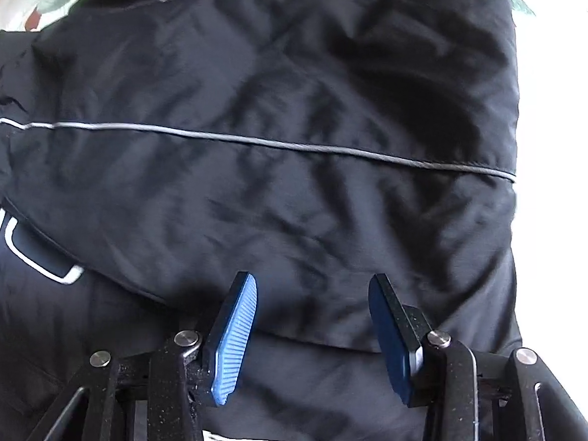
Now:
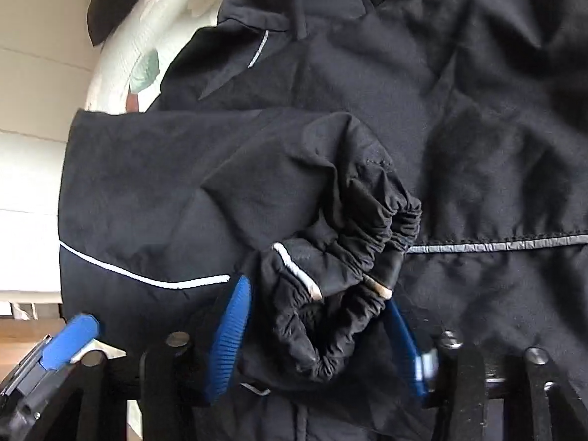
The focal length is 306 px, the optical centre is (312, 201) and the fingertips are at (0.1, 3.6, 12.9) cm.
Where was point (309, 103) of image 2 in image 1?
[177, 32]
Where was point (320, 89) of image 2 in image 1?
[191, 26]
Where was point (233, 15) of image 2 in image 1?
out of view
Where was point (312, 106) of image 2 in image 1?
[178, 34]
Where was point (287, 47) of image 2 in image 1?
out of view
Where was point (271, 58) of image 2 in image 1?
[165, 1]
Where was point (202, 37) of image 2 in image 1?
out of view
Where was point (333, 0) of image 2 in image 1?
out of view
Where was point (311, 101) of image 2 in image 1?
[180, 31]
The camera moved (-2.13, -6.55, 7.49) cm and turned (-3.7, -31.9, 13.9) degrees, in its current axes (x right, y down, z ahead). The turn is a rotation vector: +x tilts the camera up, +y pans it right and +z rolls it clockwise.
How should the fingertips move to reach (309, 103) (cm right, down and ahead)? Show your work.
Match in image 1: (177, 32)
Lens distortion: too large to triangulate
Depth ≈ 14.3 cm
Right of the camera ≈ -0.1 cm
Down from the camera ≈ -4.8 cm
Offset = (right, down, depth) − fingertips = (-0.1, -4.8, 14.3) − (0.1, 3.6, 12.9) = (-0.2, -8.4, 1.4) cm
Between the fingers? no
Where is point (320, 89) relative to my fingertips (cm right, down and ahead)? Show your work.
Match in image 1: (191, 26)
Lens distortion: too large to triangulate
Depth ≈ 14.0 cm
Right of the camera ≈ 0.4 cm
Down from the camera ≈ -5.4 cm
Offset = (right, down, depth) − fingertips = (0.4, -5.4, 14.0) − (0.1, 3.6, 12.9) = (0.3, -9.0, 1.1) cm
Between the fingers? no
